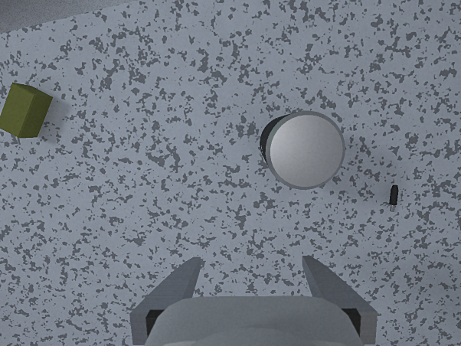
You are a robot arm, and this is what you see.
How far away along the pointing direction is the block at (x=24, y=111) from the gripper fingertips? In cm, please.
13 centimetres
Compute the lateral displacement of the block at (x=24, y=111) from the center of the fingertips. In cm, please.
left by 28 centimetres
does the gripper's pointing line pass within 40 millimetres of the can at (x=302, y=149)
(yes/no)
no
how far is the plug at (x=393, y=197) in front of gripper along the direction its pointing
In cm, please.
15 centimetres
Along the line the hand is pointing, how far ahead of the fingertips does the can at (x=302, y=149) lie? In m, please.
0.05 metres
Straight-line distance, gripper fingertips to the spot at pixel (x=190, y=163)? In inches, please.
7 inches
